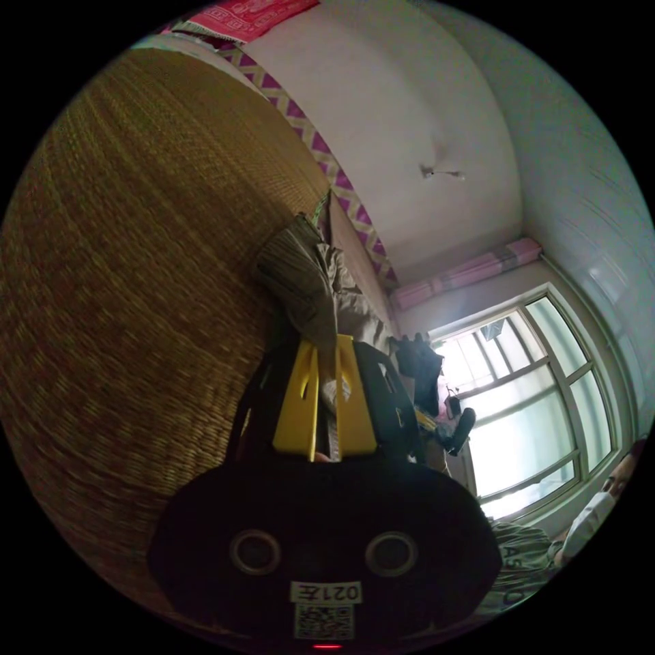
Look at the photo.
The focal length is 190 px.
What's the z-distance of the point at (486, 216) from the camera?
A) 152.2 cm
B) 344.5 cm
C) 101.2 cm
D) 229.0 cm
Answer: A
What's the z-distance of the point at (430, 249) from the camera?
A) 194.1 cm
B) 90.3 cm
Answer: A
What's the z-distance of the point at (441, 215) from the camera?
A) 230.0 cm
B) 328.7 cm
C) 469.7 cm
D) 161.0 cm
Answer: D
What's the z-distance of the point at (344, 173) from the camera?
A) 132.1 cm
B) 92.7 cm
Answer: A
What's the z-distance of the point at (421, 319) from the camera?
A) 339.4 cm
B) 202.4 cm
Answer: B
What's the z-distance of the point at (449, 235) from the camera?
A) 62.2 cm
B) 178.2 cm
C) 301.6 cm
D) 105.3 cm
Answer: B
